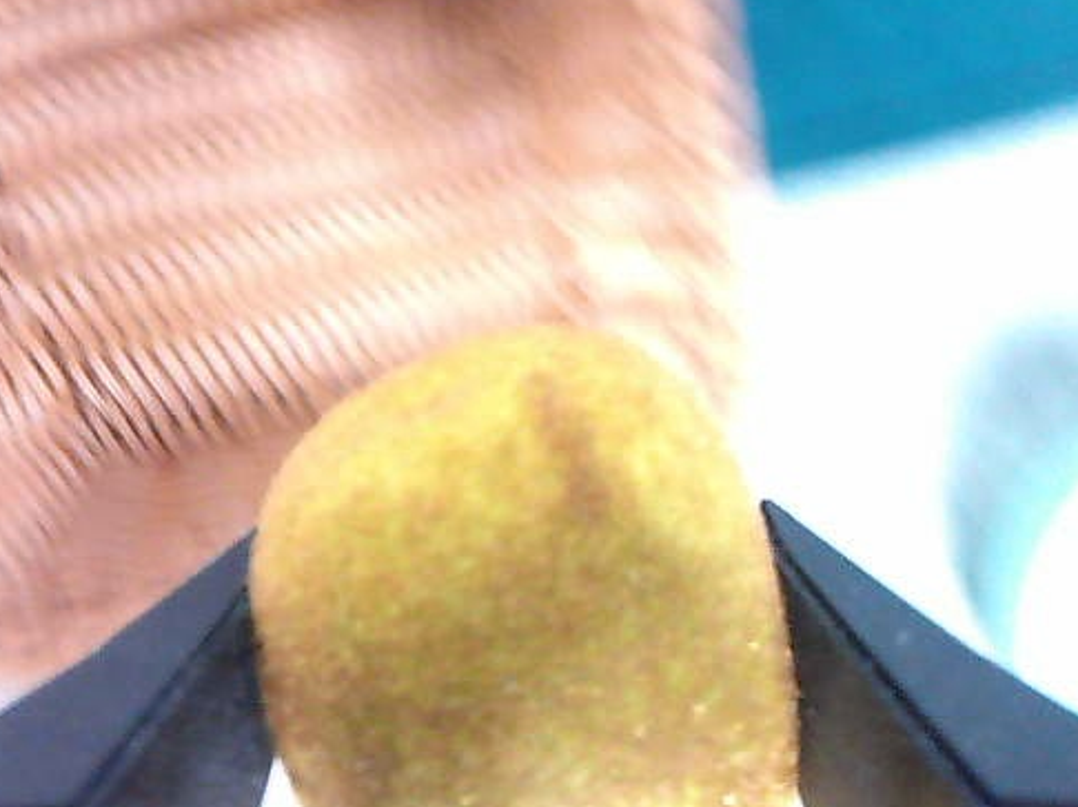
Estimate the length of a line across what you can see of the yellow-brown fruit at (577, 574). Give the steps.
True span ≈ 4.9 cm
Edges: (251, 574), (777, 574)
Span in pixels = 777 − 251 = 526 px
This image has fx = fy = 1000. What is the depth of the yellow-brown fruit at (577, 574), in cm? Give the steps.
Depth = focal length × true span ÷ span in pixels = 1000 × 4.9 ÷ 526 = 9.3 cm
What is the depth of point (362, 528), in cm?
8.8
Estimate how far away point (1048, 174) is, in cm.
28.0
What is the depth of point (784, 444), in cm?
28.2
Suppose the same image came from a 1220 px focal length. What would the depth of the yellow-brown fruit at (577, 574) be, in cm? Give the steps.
Depth = focal length × true span ÷ span in pixels = 1220 × 4.9 ÷ 526 = 11.4 cm
